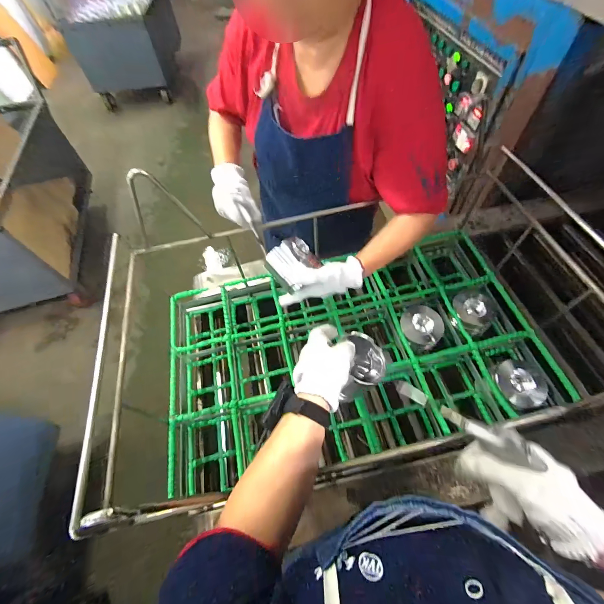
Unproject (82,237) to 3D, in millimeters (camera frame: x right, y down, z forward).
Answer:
(-1346, -396, 1800)

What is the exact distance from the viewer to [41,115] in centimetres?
153.7

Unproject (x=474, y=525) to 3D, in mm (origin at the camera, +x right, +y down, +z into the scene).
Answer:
(142, 183, 248)

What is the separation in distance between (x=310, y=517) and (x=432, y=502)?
409 millimetres

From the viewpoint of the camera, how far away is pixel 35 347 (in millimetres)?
1705

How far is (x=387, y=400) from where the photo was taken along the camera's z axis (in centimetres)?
68.3

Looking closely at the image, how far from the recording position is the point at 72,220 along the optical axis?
1785 mm

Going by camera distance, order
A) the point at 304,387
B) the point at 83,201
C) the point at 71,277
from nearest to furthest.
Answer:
the point at 304,387 → the point at 71,277 → the point at 83,201

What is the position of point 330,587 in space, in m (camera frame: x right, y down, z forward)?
(0.020, 0.203, 0.214)

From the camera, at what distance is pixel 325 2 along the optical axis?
1.188 ft

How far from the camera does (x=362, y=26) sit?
442 mm

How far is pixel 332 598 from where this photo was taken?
20.6 centimetres

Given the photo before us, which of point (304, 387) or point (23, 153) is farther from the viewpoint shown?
point (23, 153)

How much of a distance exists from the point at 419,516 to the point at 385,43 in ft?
2.017

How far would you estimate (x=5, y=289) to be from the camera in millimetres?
1612

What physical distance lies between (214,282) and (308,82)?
22.36 inches

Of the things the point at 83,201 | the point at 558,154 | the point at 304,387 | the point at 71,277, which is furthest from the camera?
the point at 83,201

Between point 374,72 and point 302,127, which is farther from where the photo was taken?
point 302,127

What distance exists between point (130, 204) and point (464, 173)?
2.149 metres

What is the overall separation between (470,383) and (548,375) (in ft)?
0.483

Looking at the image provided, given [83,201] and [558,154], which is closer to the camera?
[558,154]

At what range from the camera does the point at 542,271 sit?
657 millimetres

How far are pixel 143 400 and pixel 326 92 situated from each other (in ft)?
5.354
